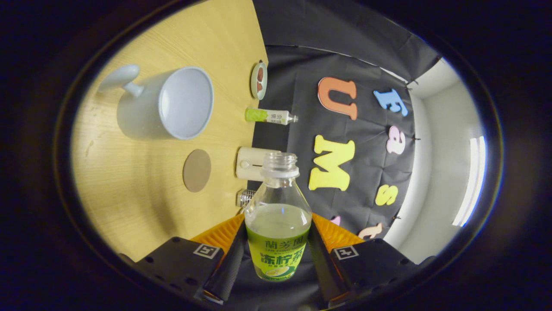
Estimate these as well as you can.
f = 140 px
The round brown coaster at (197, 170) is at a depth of 27.2 cm.
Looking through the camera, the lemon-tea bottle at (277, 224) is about 9.7 cm away.
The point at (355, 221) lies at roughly 84.2 cm from the camera.
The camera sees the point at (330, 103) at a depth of 74.8 cm.
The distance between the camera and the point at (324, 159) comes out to 79.4 cm.
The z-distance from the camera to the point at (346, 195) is 82.3 cm.
